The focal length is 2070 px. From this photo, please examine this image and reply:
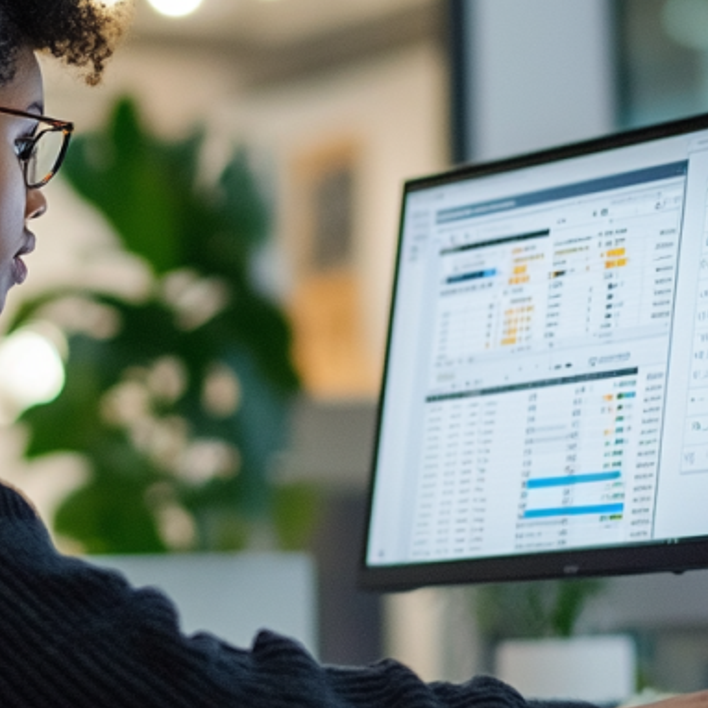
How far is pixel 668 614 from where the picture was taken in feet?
9.23

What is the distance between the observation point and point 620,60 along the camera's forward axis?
319 cm

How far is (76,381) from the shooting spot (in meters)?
3.72

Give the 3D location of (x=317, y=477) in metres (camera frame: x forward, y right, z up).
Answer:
(3.82, -0.07, -0.23)

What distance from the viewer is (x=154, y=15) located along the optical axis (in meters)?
4.70

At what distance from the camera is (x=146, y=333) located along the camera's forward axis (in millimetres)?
3750

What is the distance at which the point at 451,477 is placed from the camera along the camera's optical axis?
1715 mm

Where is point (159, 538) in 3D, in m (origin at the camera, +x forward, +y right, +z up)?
(3.76, -0.35, -0.34)

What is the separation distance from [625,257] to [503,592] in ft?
2.94

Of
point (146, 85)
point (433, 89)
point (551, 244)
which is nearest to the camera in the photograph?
point (551, 244)

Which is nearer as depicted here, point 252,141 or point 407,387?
point 407,387

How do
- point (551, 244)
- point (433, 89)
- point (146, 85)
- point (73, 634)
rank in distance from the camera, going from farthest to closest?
point (146, 85), point (433, 89), point (551, 244), point (73, 634)

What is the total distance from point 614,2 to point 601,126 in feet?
0.68

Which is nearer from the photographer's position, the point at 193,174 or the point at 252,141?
the point at 193,174

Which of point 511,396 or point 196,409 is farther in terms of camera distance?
point 196,409

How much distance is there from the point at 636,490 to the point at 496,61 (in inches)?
65.7

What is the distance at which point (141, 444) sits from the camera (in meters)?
3.77

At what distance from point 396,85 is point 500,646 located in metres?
2.10

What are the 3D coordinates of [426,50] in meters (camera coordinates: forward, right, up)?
(3.59, 0.12, 0.53)

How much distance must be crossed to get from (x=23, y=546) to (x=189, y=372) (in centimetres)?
265

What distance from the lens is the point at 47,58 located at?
5.14 feet

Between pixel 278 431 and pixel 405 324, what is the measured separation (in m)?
2.05

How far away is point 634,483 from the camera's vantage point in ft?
5.16
